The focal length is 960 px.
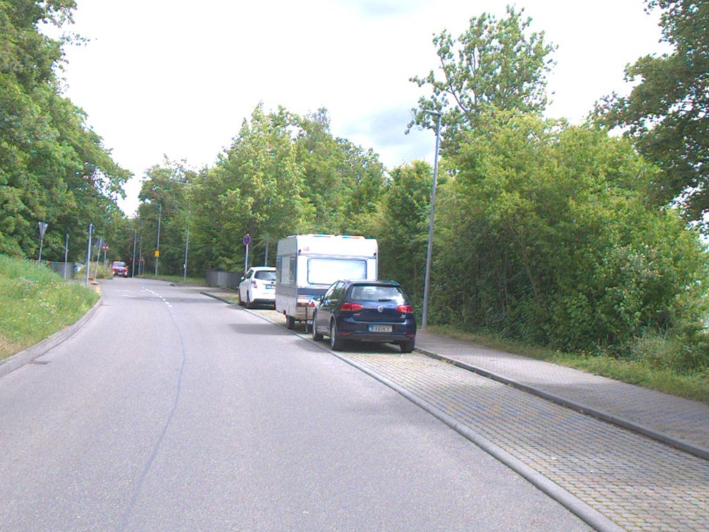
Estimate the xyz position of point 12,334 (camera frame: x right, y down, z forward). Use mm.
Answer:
(-6347, 1218, 17564)

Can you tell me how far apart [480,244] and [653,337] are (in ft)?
25.6

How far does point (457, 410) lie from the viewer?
11420 millimetres

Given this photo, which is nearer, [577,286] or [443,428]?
[443,428]

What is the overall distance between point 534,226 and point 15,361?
12.5 metres

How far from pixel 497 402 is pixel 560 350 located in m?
7.48

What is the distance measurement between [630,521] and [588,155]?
46.0 feet

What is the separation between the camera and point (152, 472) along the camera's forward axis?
25.1 ft

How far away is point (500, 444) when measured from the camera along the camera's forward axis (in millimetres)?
9101

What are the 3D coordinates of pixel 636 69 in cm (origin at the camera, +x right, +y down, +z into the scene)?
(398, -265, 1386)

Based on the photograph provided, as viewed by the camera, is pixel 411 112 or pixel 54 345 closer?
pixel 54 345

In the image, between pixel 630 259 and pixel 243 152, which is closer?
pixel 630 259

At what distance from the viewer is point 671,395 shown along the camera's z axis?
1355 centimetres

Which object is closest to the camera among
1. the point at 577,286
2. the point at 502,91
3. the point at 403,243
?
the point at 577,286

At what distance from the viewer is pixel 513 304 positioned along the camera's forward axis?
2380cm

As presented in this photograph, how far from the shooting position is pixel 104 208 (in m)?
66.2

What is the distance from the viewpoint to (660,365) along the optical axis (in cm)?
1749

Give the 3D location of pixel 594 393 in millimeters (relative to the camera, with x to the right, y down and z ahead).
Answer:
(3329, 1685, 13536)

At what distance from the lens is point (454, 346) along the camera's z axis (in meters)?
21.8

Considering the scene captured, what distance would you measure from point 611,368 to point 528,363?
6.17 ft

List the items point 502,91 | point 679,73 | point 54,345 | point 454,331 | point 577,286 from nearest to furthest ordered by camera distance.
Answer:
1. point 679,73
2. point 54,345
3. point 577,286
4. point 454,331
5. point 502,91

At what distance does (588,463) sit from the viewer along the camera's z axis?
27.4 feet

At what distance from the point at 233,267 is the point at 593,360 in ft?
173
